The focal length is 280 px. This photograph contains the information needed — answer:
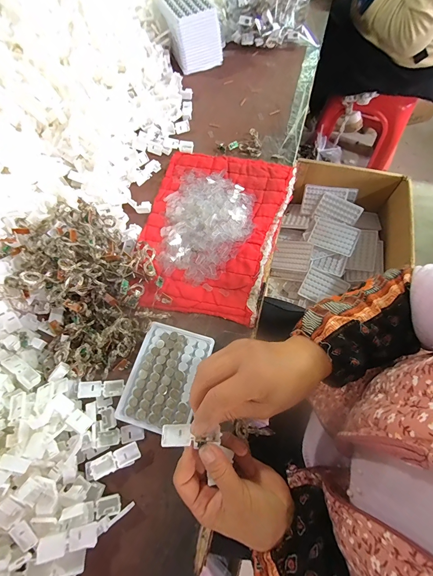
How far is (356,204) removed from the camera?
816mm

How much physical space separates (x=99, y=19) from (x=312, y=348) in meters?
0.70

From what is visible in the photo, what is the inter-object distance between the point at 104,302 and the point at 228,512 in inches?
11.49

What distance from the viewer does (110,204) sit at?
473 millimetres

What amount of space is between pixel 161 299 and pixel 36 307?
18.8 cm

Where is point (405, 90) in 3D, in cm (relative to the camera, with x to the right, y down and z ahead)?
(61.9, -64.6, 88.6)

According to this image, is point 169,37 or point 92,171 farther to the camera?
point 169,37

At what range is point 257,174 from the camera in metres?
0.50

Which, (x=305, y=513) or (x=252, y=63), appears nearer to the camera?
(x=305, y=513)

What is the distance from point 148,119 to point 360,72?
75.0 centimetres

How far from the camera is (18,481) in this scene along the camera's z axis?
323 millimetres

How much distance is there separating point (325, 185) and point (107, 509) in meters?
0.89

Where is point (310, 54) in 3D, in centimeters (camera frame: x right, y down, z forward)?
(21.6, -53.6, 62.3)

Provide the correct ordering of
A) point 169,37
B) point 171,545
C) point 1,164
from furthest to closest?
point 169,37 > point 1,164 > point 171,545

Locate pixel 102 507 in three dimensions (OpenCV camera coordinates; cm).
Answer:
(-13.1, 25.3, 33.3)

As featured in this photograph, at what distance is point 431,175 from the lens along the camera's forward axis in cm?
133.1

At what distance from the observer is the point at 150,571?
12.47 inches

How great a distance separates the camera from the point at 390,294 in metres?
0.32

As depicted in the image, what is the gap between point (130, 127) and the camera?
1.763 feet

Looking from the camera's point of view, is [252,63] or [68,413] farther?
[252,63]

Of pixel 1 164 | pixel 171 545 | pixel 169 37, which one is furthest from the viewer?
pixel 169 37

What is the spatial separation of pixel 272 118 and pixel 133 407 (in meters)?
0.58

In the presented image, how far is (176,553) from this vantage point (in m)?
0.32
